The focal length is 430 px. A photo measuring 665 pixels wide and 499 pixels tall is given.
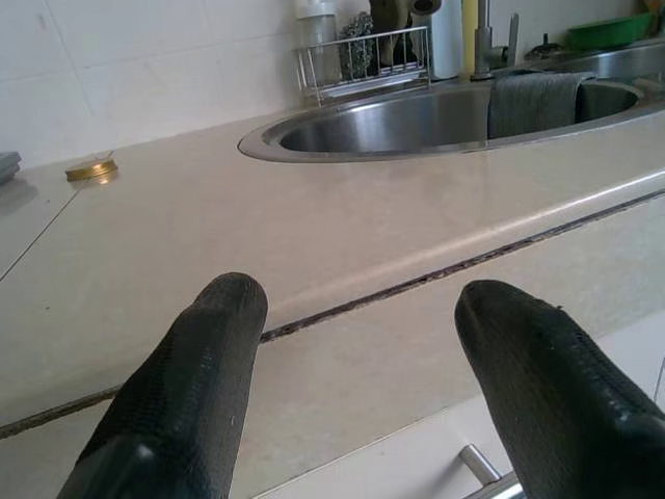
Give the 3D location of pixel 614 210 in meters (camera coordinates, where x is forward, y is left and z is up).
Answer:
(0.181, -0.123, 0.018)

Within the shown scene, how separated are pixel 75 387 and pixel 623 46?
0.981 meters

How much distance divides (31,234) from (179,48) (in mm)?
422

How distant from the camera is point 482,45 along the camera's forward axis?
25.42 inches

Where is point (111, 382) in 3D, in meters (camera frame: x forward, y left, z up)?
(0.128, 0.067, -0.040)

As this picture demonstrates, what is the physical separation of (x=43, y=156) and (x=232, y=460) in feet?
2.167

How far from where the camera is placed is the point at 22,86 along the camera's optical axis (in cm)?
54.8

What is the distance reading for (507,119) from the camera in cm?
59.4

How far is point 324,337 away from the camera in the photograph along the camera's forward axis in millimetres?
148

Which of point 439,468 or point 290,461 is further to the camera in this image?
point 439,468

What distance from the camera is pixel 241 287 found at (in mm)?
95

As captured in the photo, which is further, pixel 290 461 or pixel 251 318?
pixel 290 461

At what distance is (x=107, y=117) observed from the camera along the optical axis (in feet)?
1.956

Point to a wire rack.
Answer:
[364,62]

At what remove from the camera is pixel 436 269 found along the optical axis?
156 millimetres

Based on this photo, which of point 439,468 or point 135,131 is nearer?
point 439,468

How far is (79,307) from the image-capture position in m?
0.166

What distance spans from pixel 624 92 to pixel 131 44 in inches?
23.89
